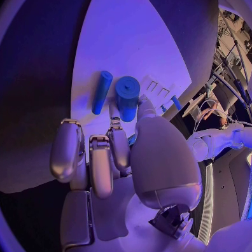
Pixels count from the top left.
1. Checking: how far is the slim blue rod at column 101, row 91 from my camera right now?
A. 2.0 in
B. 3.6 in
B.
2. Checking: how far is the stubby blue cylinder at column 127, row 95 from my camera right now?
A. 4.1 in
B. 9.1 in
C. 6.1 in
A.
3. What is the true length of the slim blue rod at column 101, row 91, not its size in pixels?
A. 1.9 in
B. 3.3 in
C. 0.7 in
D. 1.1 in
A.
